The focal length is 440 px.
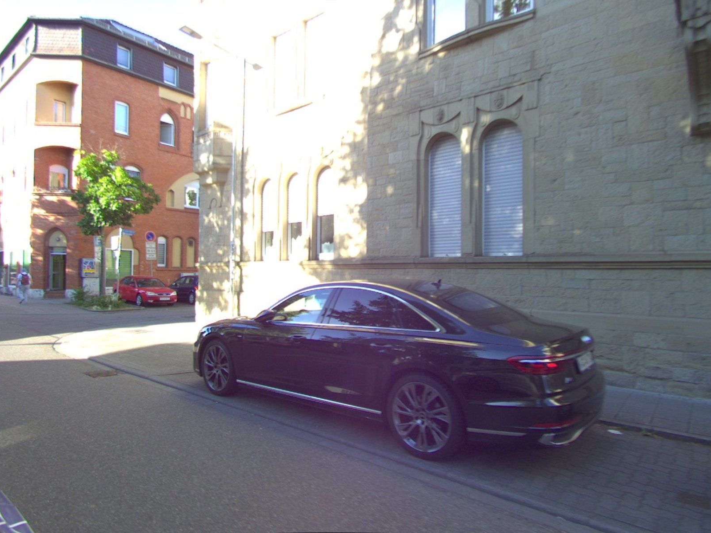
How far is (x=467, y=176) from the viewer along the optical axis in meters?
7.38

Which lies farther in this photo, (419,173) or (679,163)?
(419,173)

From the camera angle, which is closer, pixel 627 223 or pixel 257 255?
pixel 627 223

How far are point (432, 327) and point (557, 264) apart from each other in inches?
129

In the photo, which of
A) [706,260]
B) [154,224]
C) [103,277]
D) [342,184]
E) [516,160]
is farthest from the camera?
[154,224]

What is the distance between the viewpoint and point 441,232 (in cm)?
788

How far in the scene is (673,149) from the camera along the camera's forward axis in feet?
18.6

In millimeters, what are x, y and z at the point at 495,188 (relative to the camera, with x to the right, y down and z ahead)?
(2253, -1221, 7283)

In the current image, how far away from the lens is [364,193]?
9081 mm

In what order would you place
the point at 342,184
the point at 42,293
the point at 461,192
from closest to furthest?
the point at 461,192 < the point at 342,184 < the point at 42,293

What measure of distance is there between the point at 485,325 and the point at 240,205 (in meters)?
9.14

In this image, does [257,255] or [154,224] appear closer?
[257,255]

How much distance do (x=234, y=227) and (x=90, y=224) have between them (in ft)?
42.6

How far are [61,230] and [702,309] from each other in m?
27.2

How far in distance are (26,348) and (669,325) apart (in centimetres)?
1167

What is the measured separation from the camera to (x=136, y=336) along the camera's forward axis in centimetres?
1095

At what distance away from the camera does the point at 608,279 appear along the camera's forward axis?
20.0ft

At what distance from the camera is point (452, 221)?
775 centimetres

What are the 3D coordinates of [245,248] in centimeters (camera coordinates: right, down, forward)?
(-291, -46, 1150)

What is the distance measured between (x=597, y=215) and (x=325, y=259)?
5565 millimetres

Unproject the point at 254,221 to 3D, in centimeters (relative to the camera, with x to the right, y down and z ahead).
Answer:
(-261, -112, 1137)

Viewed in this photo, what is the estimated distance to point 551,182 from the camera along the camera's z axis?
6.50 metres

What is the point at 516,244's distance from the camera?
708cm
